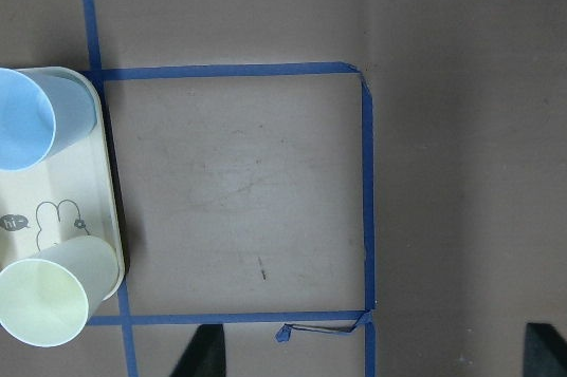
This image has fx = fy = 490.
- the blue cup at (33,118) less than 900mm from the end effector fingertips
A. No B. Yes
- B
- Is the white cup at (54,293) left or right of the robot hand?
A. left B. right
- A
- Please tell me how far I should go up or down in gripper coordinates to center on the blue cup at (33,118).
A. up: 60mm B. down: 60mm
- A
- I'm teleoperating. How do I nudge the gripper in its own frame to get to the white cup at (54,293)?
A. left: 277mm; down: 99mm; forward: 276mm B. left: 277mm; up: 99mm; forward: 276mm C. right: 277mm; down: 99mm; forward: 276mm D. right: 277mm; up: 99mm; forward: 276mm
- A
